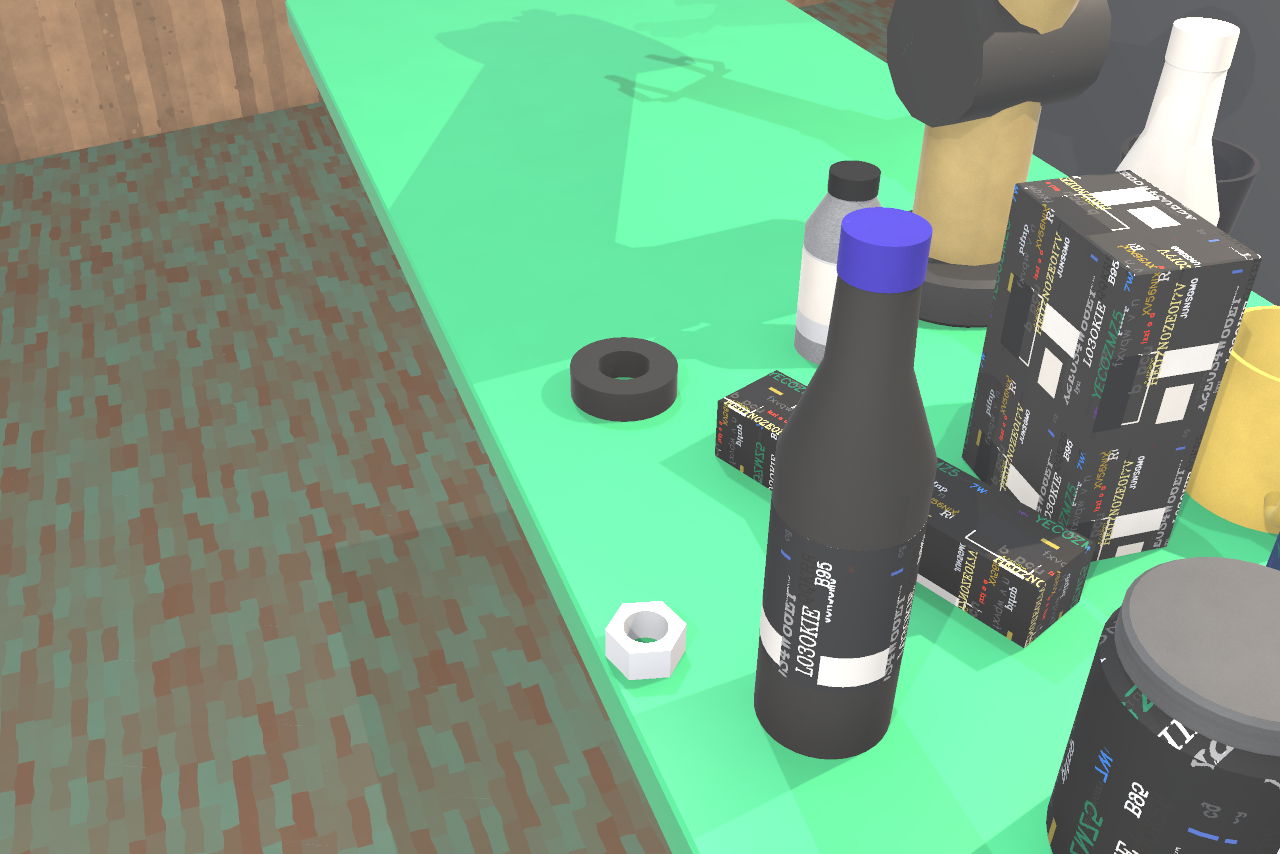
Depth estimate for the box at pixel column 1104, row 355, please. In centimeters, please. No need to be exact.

Close to 55 cm.

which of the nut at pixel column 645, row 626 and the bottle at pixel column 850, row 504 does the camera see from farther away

That's the nut.

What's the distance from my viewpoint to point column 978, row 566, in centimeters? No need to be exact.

57 cm from the camera.

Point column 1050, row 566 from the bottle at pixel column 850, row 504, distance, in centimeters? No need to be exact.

About 17 cm apart.

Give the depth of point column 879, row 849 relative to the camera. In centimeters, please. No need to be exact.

48 cm or so.

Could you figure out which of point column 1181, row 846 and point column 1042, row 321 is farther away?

Farther: point column 1042, row 321

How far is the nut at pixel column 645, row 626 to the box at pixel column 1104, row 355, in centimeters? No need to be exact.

Roughly 24 cm.

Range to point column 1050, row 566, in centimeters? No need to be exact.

Depth: 56 cm.

